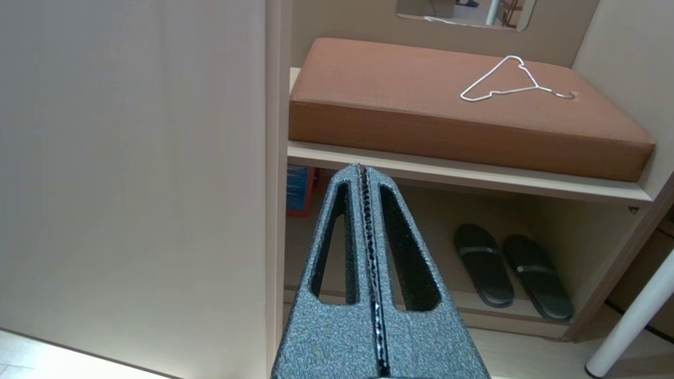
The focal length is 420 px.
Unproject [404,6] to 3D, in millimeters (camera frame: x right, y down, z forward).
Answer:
(179, -493, 1143)

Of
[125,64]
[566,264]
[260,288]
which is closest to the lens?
[125,64]

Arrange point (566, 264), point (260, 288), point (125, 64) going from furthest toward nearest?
point (566, 264) > point (260, 288) > point (125, 64)

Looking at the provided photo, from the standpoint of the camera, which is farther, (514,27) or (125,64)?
(514,27)

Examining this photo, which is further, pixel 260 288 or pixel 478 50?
pixel 478 50

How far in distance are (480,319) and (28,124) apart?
978mm

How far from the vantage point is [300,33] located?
1172 millimetres

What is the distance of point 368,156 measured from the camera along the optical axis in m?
0.803

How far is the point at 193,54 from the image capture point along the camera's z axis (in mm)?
440

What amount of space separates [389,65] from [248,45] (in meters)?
0.608

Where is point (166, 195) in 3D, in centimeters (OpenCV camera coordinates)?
(-23.6, 0.8, 56.2)

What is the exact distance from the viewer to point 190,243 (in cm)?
60.6

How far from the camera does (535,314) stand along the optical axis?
38.67 inches

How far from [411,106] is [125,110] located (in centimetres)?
50.1

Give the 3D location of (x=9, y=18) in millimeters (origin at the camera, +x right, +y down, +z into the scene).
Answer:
(-376, -195, 461)

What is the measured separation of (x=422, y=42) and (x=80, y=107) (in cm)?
91.6

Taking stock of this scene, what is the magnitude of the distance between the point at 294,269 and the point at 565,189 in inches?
24.07

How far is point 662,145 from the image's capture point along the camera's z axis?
2.545 ft

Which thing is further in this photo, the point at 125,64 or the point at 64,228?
the point at 64,228

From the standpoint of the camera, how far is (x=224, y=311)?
0.681 m

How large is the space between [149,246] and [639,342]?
116.0 cm

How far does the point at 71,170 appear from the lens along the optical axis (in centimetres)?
57.5

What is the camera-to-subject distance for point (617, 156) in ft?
2.621
